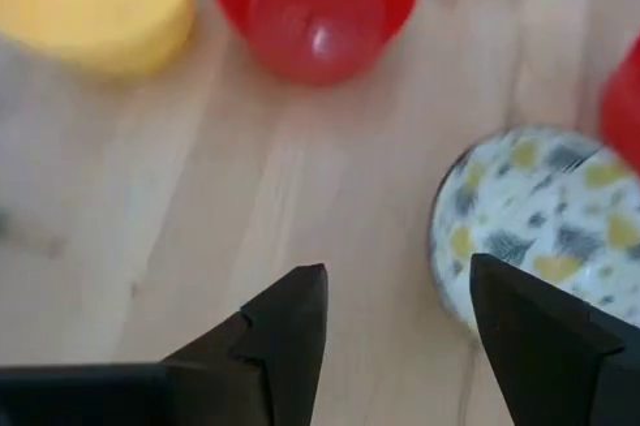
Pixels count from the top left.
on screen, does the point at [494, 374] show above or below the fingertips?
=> The point at [494, 374] appears below the fingertips in the shot.
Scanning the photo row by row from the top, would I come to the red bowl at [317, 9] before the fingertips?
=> Yes.
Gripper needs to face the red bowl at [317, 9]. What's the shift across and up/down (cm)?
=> To line the gripper up with the red bowl at [317, 9], it should move 3.7 centimeters left and 7.6 centimeters up.
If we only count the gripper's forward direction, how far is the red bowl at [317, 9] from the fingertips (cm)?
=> Along the tool axis, the red bowl at [317, 9] sits beyond the tool tip by 20.4 centimeters.
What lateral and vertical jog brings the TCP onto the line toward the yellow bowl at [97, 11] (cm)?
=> The planar move that aligns the end effector with the yellow bowl at [97, 11] is 17.2 centimeters left and 7.4 centimeters up.
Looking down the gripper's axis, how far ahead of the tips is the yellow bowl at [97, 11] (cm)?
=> Projected onto the approach axis, the distance from the fingertips to the yellow bowl at [97, 11] comes to 18.5 centimeters.
